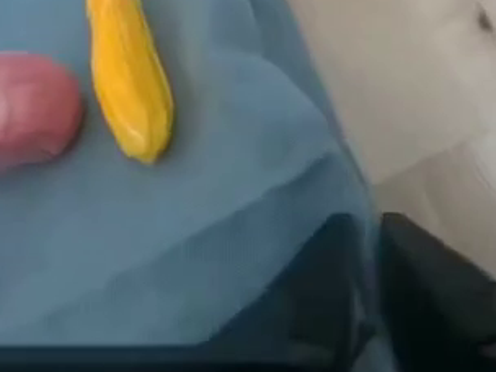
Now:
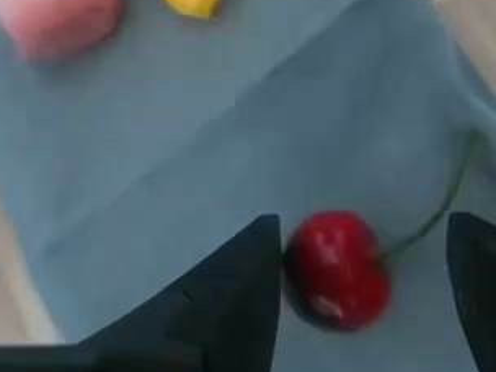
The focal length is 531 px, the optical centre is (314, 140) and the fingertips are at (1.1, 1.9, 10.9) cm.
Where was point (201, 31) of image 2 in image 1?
[143, 173]
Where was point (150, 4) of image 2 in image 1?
[104, 134]
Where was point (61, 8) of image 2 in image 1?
[9, 129]
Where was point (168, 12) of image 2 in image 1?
[116, 148]
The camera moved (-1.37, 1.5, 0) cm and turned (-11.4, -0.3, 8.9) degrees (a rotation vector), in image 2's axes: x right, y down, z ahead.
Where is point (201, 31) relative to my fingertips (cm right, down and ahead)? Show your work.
In image 1: (143, 173)
Lens distortion: small
With the camera's turn undone = (143, 173) rotated by (11.4, 0.3, -8.9) degrees = (145, 93)
Shift in y = 93 - 31 = 62 px
Pixels from centre = 93 - 140 = -47 px
Depth = (focal length * move down - pixels from centre * move ahead) / shift = (531 * 1.5 - (-47) * 0) / 62 = (796.5 - 0) / 62 = 796.5 / 62 = 12.8 cm
Right of the camera = (x - centre x) * depth / focal length = (201 - 314) * 12.8 / 531 = -2.7 cm
Down from the camera = (y - centre y) * depth / focal length = (31 - 140) * 12.8 / 531 = -2.6 cm
Offset = (right, down, depth) - fingertips = (-2.7, -2.6, 12.8) - (1.1, 1.9, 10.9) = (-3.8, -4.5, 1.9) cm
Between the fingers? no
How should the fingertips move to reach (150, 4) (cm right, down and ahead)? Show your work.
In image 1: (104, 134)
Lens distortion: small
With the camera's turn undone = (104, 134) rotated by (11.4, 0.3, -8.9) degrees = (97, 61)
Shift in y = 61 - 4 = 57 px
Pixels from centre = 61 - 140 = -79 px
Depth = (focal length * move down - pixels from centre * move ahead) / shift = (531 * 1.5 - (-79) * 0) / 57 = (796.5 - 0) / 57 = 796.5 / 57 = 14.0 cm
Right of the camera = (x - centre x) * depth / focal length = (150 - 314) * 14.0 / 531 = -4.3 cm
Down from the camera = (y - centre y) * depth / focal length = (4 - 140) * 14.0 / 531 = -3.6 cm
Offset = (right, down, depth) - fingertips = (-4.3, -3.6, 14.0) - (1.1, 1.9, 10.9) = (-5.4, -5.5, 3.1) cm
Between the fingers? no
